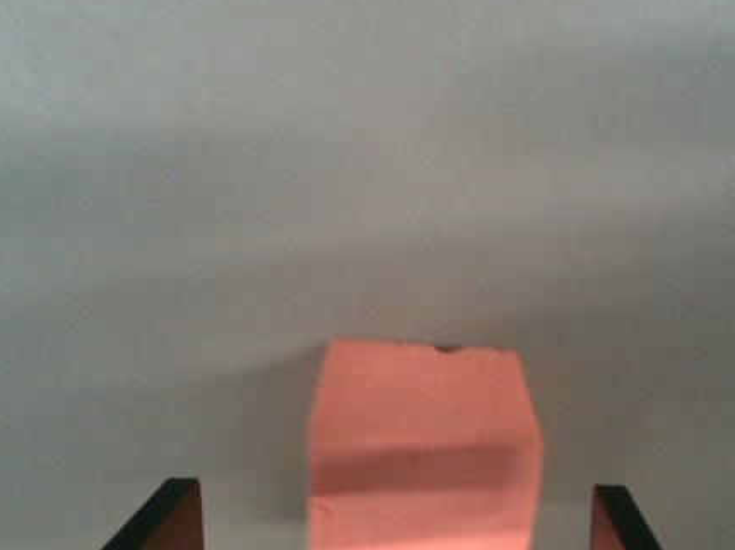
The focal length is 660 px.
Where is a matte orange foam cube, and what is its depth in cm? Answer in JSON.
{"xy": [424, 434], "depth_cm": 16.8}
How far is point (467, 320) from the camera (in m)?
0.217
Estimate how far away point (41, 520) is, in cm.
24.0
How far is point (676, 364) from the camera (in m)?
0.223
